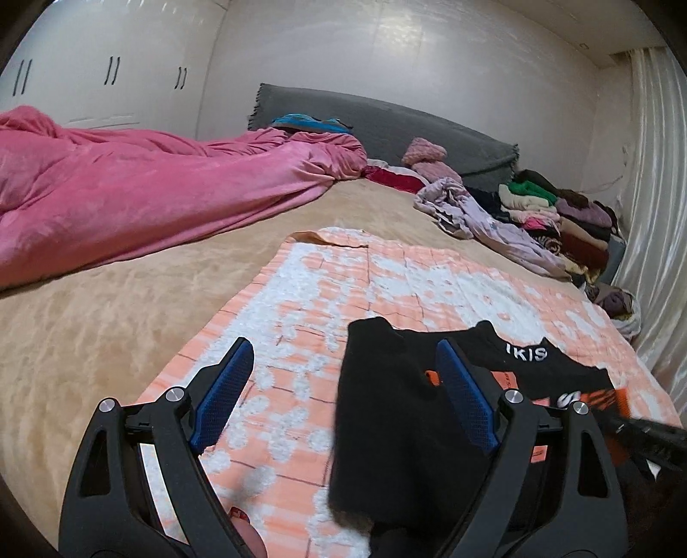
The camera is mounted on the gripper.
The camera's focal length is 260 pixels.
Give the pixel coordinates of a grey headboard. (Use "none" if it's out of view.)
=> (387, 125)
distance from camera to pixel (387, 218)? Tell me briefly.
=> Close to 0.821 meters.
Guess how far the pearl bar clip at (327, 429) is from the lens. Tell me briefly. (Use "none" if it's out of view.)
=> none
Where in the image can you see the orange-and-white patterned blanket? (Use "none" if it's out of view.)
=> (344, 283)
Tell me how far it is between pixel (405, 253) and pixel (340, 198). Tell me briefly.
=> It comes to 0.478 meters.
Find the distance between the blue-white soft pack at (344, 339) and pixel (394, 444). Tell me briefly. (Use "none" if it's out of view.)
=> none
